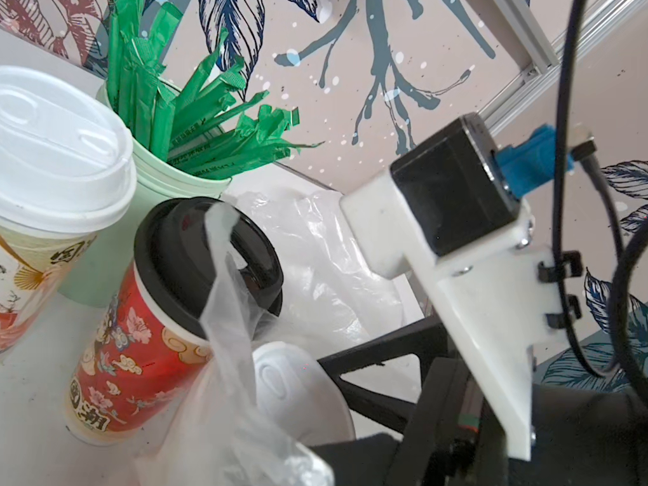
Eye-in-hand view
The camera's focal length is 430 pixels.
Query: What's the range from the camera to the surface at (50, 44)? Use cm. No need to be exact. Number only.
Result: 55
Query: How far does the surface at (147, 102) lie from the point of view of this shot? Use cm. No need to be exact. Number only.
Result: 26
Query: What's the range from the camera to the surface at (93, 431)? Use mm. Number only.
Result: 282
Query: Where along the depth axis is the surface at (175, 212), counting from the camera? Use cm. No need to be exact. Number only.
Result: 23
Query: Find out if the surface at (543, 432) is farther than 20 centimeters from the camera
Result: No.
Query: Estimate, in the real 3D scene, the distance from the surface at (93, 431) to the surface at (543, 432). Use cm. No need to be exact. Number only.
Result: 28
